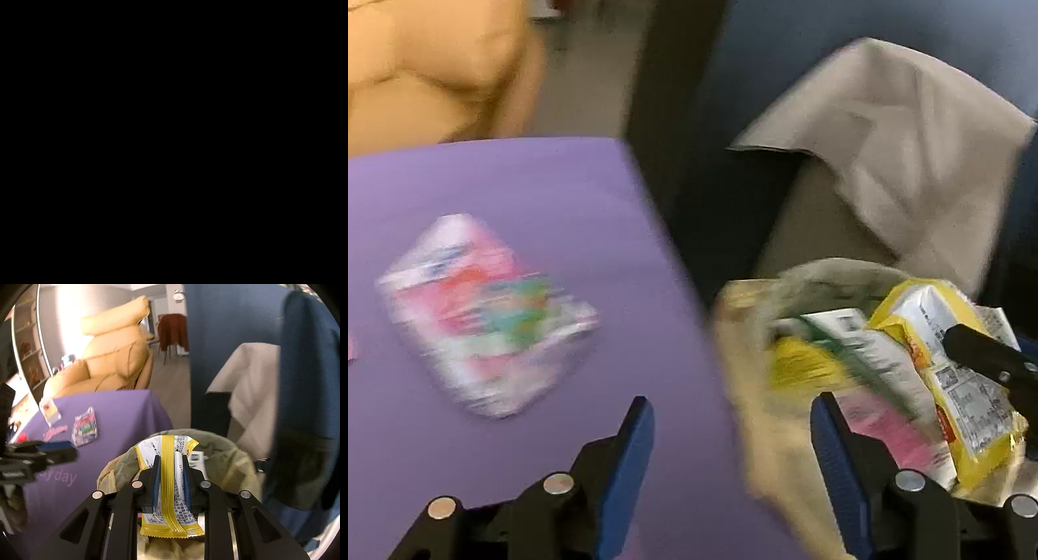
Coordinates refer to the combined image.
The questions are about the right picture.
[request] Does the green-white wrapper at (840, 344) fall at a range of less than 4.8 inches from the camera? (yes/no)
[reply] No.
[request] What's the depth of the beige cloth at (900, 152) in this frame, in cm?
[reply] About 33.1 centimetres.
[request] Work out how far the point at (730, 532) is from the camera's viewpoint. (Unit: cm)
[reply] About 14.5 centimetres.
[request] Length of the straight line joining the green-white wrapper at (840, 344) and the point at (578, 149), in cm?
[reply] About 23.7 centimetres.
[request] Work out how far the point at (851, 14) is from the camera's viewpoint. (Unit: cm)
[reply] About 37.0 centimetres.
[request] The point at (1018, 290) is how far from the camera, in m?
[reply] About 0.244 metres.
